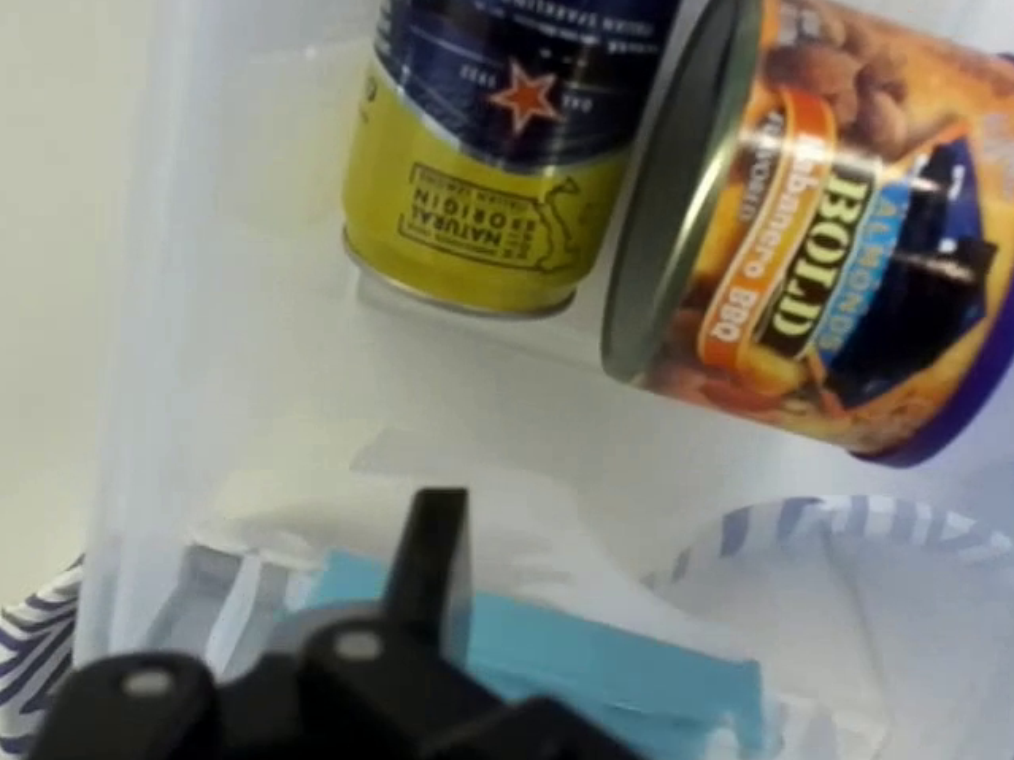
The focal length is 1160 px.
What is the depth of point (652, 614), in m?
0.341
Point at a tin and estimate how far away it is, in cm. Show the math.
Position in the image: (851, 189)
Endpoints: (780, 425), (906, 29)
Size in pixels = √((906 − 780)² + (425 − 29)²) = 416 px
True size ≈ 7.6 cm
Depth = focal length × true size ÷ size in pixels = 1160 × 7.6 ÷ 416 = 21.2 cm
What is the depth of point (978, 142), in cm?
20.4
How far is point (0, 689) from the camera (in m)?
0.319
